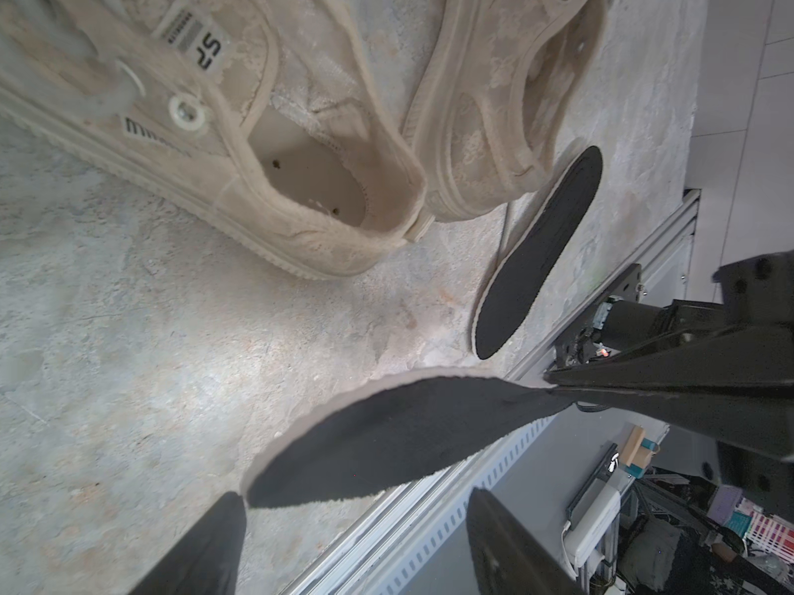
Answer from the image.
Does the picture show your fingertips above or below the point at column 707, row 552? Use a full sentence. The fingertips appear above the point at column 707, row 552 in the picture.
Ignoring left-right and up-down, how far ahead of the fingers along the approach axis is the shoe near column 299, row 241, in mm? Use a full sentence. Ignoring sideways offset, the shoe near column 299, row 241 is ahead of the fingertips along the tool axis by 78 mm.
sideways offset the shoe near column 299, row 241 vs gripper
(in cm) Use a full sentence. Seen from the wrist camera, the shoe near column 299, row 241 is offset from the fingertips by 2.6 cm left.
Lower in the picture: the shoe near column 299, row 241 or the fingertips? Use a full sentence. The fingertips are lower in the picture.
